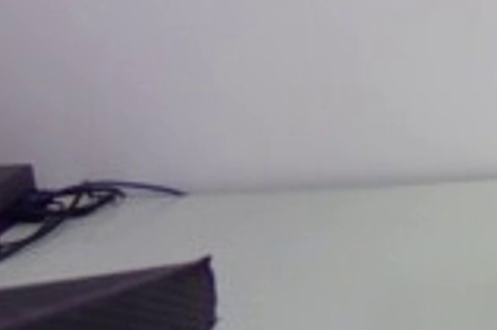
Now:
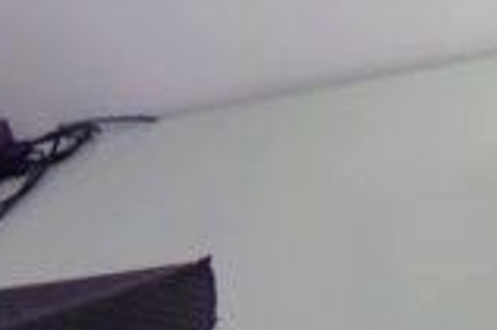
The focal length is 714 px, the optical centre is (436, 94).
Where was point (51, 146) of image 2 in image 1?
[72, 200]
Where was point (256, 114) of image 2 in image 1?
[286, 201]
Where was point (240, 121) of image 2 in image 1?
[269, 204]
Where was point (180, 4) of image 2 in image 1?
[225, 79]
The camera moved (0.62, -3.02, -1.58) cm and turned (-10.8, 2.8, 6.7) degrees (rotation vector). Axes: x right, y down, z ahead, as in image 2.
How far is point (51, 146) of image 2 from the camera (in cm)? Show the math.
In image 1: (72, 200)
Lens distortion: too large to triangulate
Depth ≈ 78.2 cm
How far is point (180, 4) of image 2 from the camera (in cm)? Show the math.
In image 1: (225, 79)
Lens distortion: too large to triangulate
Depth ≈ 77.8 cm
